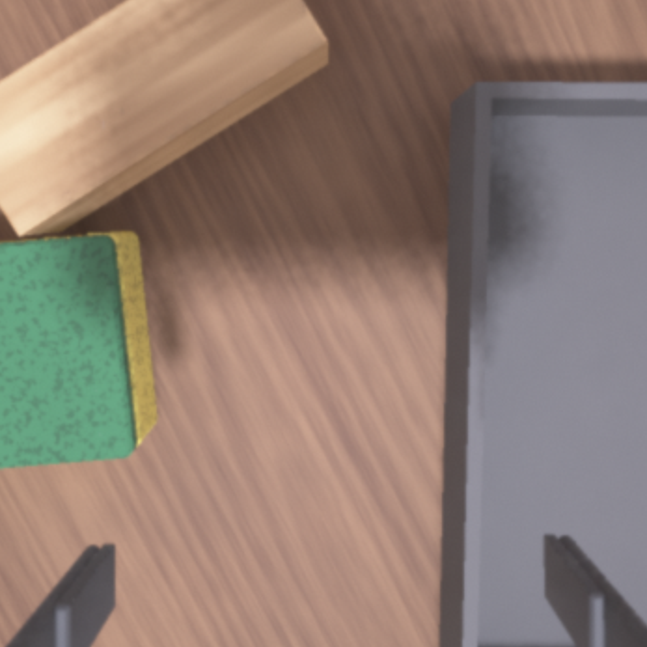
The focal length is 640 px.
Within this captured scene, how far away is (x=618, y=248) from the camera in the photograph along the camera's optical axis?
7.52 inches

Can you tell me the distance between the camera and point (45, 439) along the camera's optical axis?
0.179 meters

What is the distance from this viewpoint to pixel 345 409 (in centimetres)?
20.5

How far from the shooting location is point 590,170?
0.187 metres

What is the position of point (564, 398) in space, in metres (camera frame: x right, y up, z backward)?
(0.075, -0.023, -0.200)

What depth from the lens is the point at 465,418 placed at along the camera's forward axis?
0.173m

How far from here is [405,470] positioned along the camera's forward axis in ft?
0.684

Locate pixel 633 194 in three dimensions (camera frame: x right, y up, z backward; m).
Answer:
(0.094, 0.039, -0.188)

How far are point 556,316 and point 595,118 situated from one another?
0.061 m

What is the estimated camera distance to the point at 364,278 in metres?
0.197

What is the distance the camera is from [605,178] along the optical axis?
187 mm

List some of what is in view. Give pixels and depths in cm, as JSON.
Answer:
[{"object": "block", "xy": [140, 84], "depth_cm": 16.0}]
